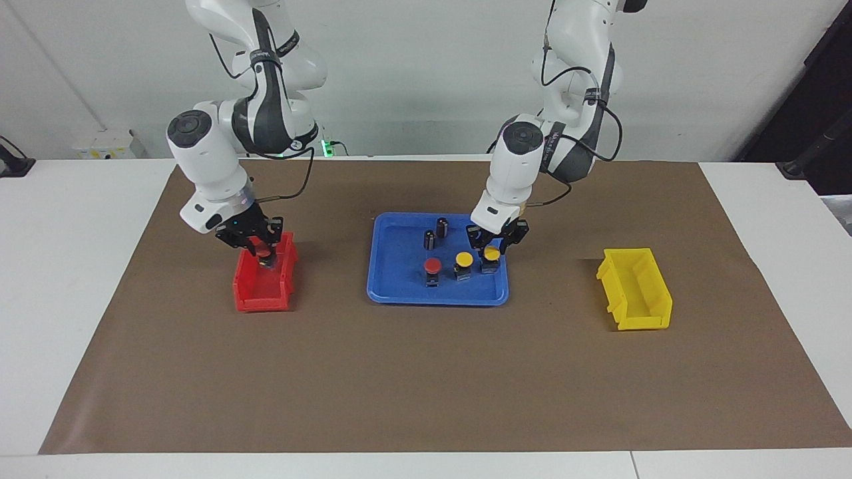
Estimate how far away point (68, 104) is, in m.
1.738
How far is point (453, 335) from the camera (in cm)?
92.0
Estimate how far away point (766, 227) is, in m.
1.124
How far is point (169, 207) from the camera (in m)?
1.118
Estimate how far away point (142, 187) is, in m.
1.155
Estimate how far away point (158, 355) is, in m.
0.880
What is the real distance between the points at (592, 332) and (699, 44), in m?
1.417
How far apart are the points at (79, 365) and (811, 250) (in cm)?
178.3
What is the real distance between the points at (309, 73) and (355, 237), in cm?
46.1
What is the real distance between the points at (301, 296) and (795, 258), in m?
1.269
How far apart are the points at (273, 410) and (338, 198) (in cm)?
56.5
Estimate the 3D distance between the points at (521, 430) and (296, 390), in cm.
46.2
